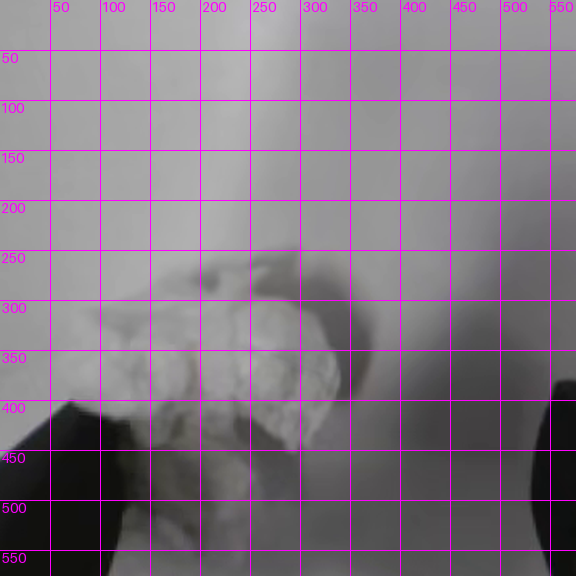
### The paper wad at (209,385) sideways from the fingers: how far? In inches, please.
left: 0.7 inches

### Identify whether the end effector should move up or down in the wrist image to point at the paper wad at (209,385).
up

